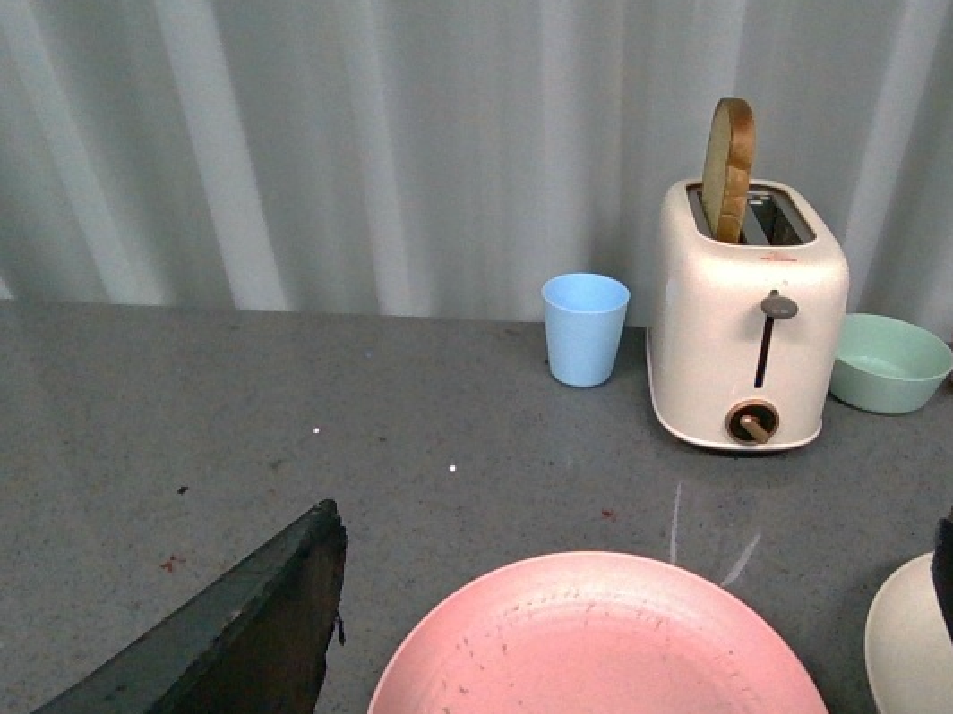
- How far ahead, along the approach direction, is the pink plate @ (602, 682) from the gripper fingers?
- ~18.2 centimeters
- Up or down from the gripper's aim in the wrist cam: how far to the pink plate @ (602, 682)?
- Down: 27.8 centimeters
